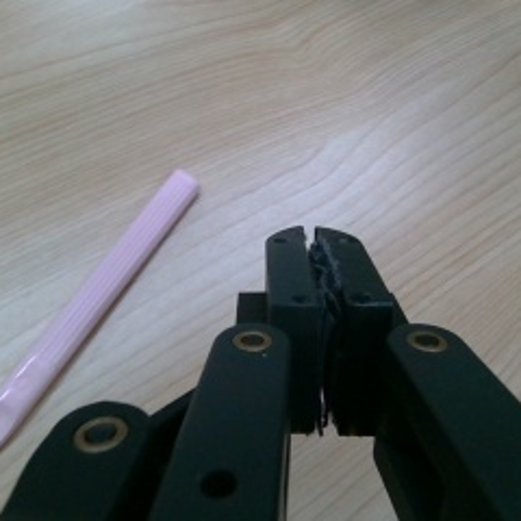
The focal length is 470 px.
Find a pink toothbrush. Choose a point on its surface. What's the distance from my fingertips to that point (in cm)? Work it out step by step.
Where the fingertips would meet: at (304, 269), depth ≈ 11.2 cm
Pink toothbrush: at (24, 387), depth ≈ 15.7 cm
Ahead = object depth - fingertip depth = 15.7 - 11.2 = 4.5 cm
Right of the fingertips ≈ -9.0 cm
Down from the fingertips ≈ 4.0 cm
Straight-line distance = sqrt(ahead^2 + right^2 + down^2) = sqrt(4.5^2 + (-9.0)^2 + 4.0^2) = 10.8 cm
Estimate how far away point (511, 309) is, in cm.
19.4
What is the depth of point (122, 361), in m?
0.165
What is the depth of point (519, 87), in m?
0.228
